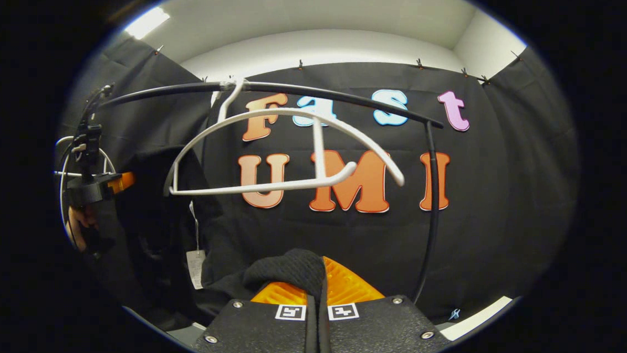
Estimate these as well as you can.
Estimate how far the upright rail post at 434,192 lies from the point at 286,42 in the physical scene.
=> About 173.3 cm.
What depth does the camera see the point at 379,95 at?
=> About 84.1 cm.
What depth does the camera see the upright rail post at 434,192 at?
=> About 30.6 cm.
